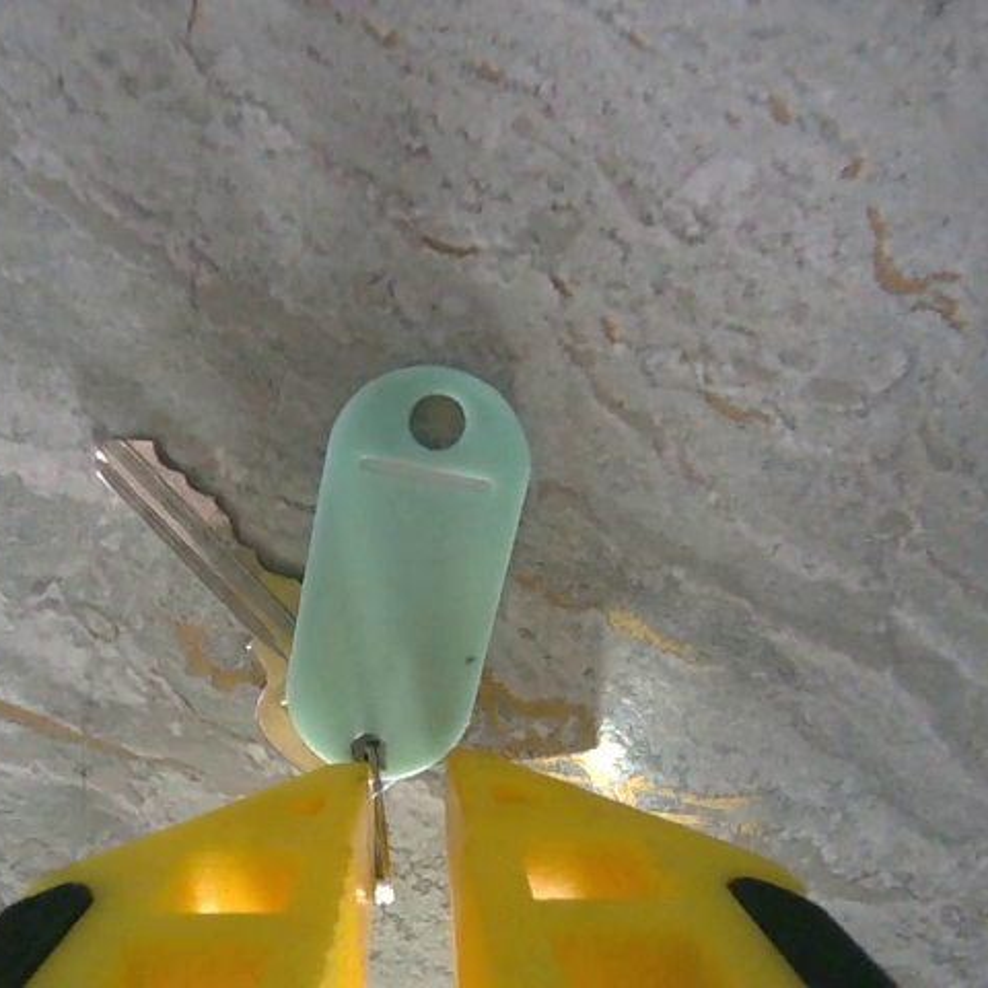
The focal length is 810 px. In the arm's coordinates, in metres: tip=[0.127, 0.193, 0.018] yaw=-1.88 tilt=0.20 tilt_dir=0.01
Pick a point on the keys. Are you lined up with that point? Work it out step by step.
Keys: at (404, 567)
Spot straight below the gripper: (411, 790)
Gap right in the picture ≈ 0.000 m
Gap up in the picture ≈ 0.028 m
Picture right, in the arm's axes = (cos(yaw), sin(yaw)) = (cos(-1.88), sin(-1.88)) = (-0.304, -0.953)
Picture up, in the arm's axes = (-sin(yaw), cos(yaw)) = (0.953, -0.304)
Move = gap right * picture right + gap up * picture up = 0.000 * (-0.304, -0.953) + 0.028 * (0.953, -0.304) = (0.027, -0.009) m
Goal = tip + move = (0.127, 0.193) + (0.027, -0.009) = (0.154, 0.184) m
Distance to move = sqrt(0.027^2 + (-0.009)^2) = 0.028 m
Lined up (within 0.02 m)? 0.028 >= 0.02, so no
